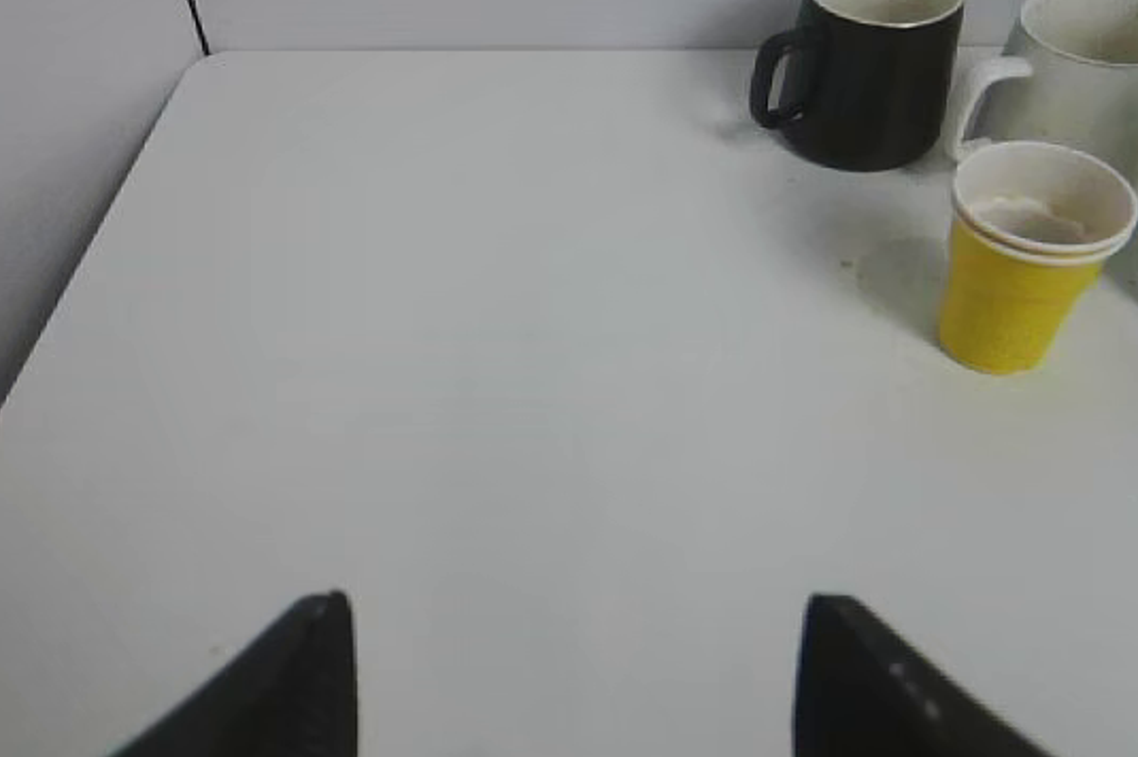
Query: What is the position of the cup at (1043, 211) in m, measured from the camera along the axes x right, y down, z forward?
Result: (0.221, -0.080, 0.473)
